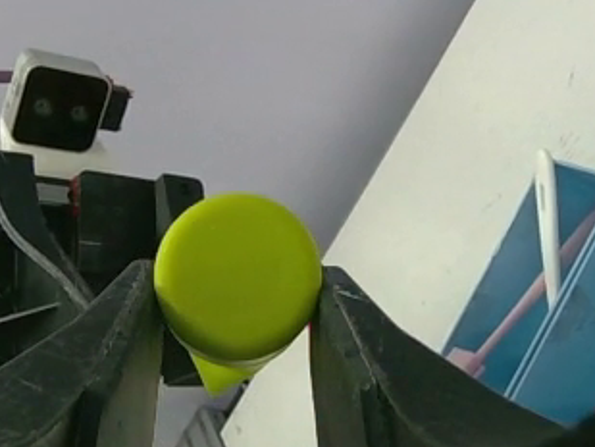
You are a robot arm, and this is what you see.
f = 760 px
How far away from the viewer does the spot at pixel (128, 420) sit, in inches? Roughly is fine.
around 4 inches
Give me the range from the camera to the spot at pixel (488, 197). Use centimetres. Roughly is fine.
around 67 centimetres
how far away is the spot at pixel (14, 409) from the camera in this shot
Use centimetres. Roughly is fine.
around 8 centimetres
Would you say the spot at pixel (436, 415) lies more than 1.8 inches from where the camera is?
yes
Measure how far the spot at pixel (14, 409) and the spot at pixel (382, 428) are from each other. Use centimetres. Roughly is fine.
around 4 centimetres
